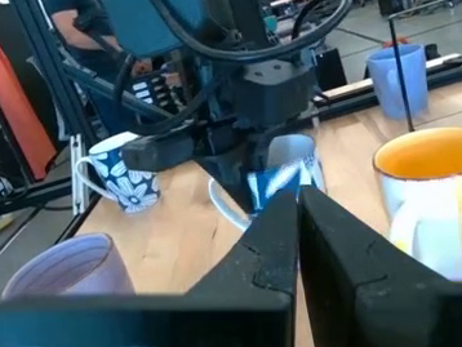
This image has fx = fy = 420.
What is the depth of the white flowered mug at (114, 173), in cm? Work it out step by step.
Physical span ≈ 11.5 cm
Edge pixels: (100, 142), (132, 212)
Span in the image = √((132 − 100)² + (212 − 142)²) = 77 px
Depth = focal length × physical span / span in the image = 420 × 11.5 / 77 = 62.7 cm
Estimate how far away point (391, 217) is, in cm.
31.0
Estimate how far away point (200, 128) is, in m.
0.306
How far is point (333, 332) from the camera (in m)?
0.073
